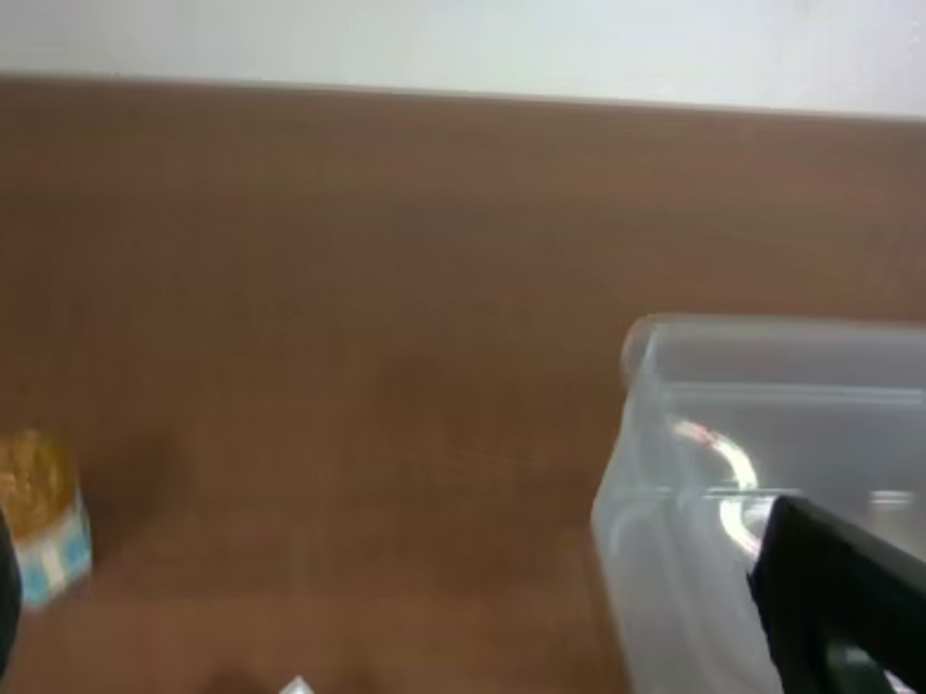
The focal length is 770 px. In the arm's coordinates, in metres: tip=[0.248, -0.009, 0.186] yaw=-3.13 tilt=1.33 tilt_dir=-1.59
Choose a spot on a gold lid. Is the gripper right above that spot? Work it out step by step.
Gold lid: at (17, 478)
Spot straight below the gripper: below the image
Offset right in the image ~ -0.113 m
Offset up in the image ~ 0.102 m
Image right, in the arm's axes = (cos(yaw), sin(yaw)) = (cos(-3.13), sin(-3.13)) = (-1.000, -0.012)
Image up, in the arm's axes = (-sin(yaw), cos(yaw)) = (0.012, -1.000)
Move = offset right * image right + offset up * image up = -0.113 * (-1.000, -0.012) + 0.102 * (0.012, -1.000) = (0.114, -0.101) m
New position = tip + move = (0.248, -0.009) + (0.114, -0.101) = (0.362, -0.110) m
Length of the move = sqrt(0.114**2 + (-0.101)**2) = 0.152 m
Lined up (within 0.02 m)? 0.152 >= 0.02, so no
